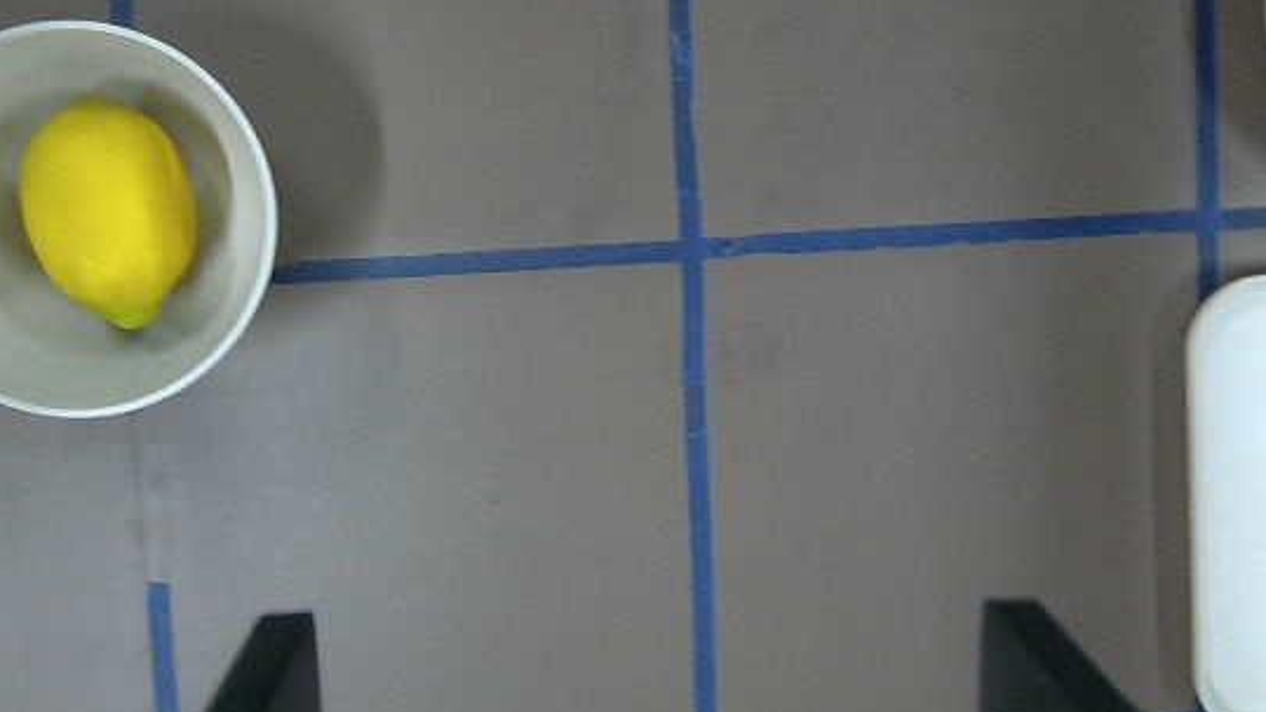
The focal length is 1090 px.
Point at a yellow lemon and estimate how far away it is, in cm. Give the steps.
Position in the image: (104, 189)
Endpoints: (26, 153), (189, 259)
Size in pixels = √((189 − 26)² + (259 − 153)²) = 194 px
True size ≈ 7.4 cm
Distance from the camera = focal length × true size / size in pixels = 1090 × 7.4 / 194 = 41.6 cm
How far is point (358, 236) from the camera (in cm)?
48.5
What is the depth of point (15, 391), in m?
0.421
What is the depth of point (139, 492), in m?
0.490
